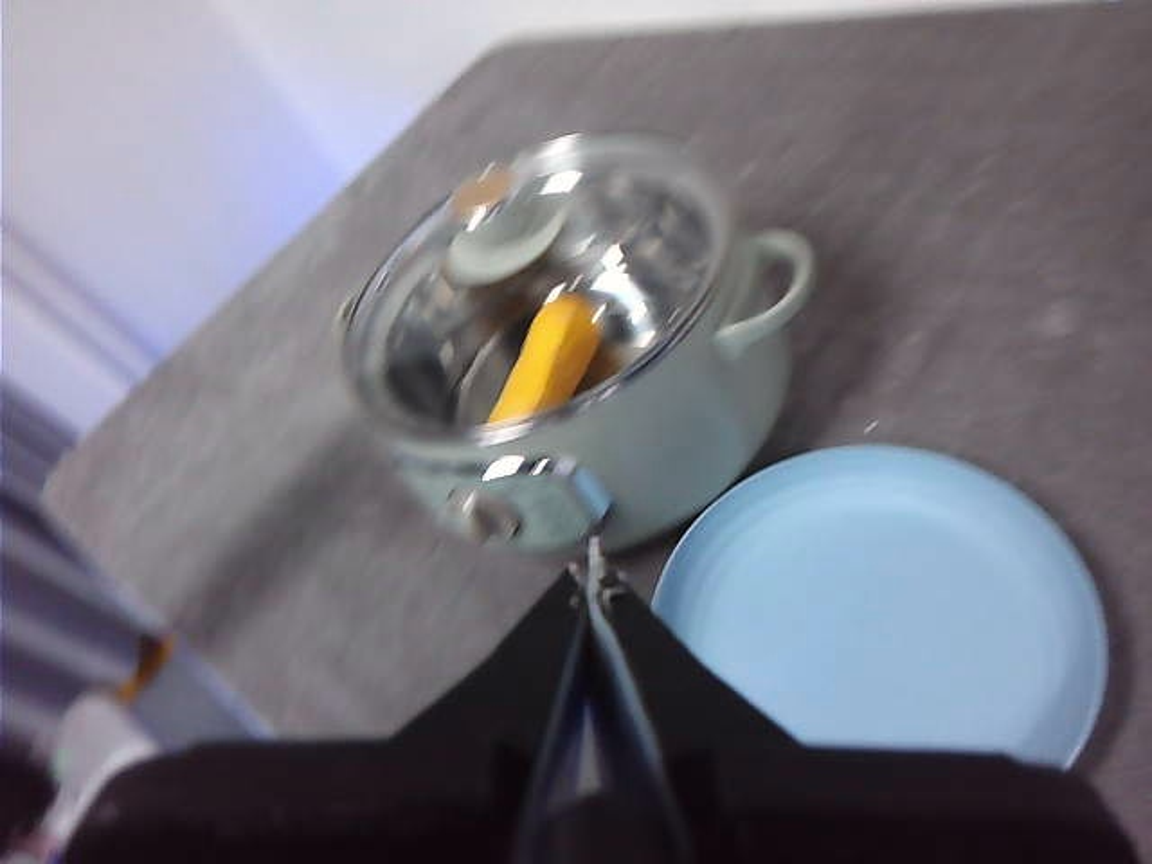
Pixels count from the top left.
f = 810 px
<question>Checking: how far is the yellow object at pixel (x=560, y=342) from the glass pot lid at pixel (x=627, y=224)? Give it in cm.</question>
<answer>8.7</answer>
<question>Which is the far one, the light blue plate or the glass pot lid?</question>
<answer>glass pot lid</answer>
